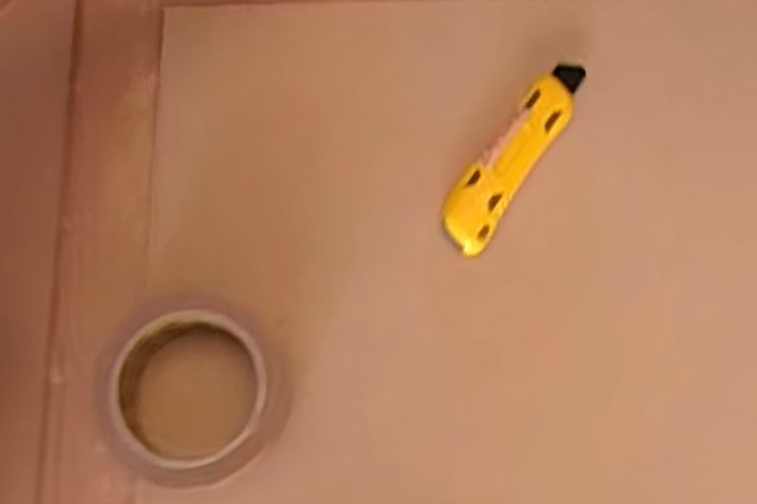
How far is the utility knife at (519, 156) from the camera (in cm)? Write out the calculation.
Edges: (571, 63), (452, 242)
True size across the view ≈ 13.9 cm
Size in the image = √((571 − 452)² + (242 − 63)²) = 215 px
Focal length ≈ 880 px
Distance = focal length × true size ÷ size in the image = 880 × 13.9 ÷ 215 = 56.9 cm
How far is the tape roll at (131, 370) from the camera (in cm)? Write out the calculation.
Edges: (97, 400), (290, 400)
True size across the view ≈ 10.8 cm
Size in the image = 290 − 97 = 193 px
Distance = focal length × true size ÷ size in the image = 880 × 10.8 ÷ 193 = 49.2 cm
